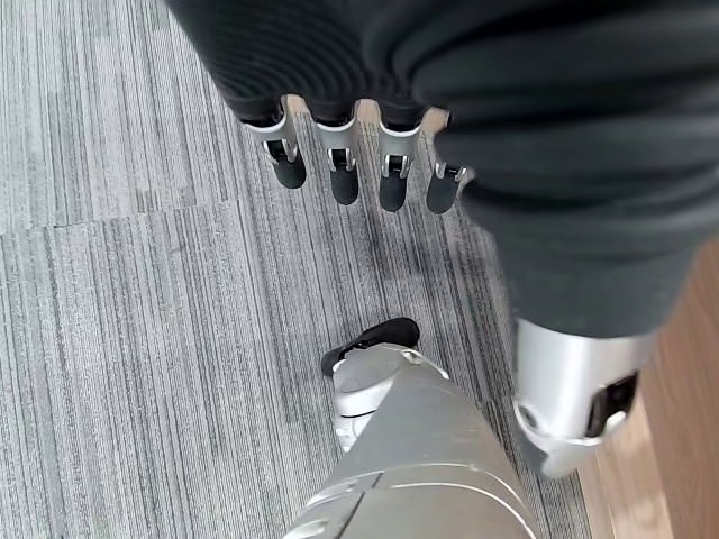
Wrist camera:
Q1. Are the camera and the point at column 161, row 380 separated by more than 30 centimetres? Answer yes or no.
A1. yes

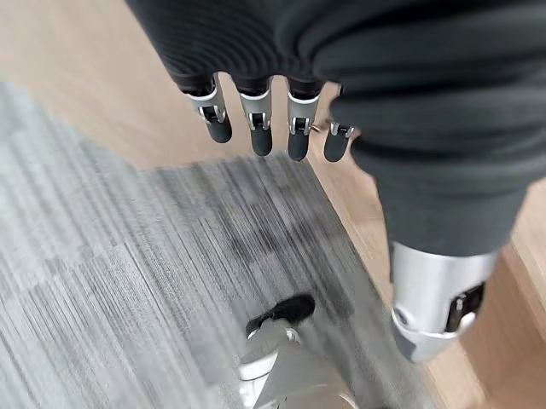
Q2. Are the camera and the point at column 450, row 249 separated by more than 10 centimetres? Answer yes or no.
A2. no

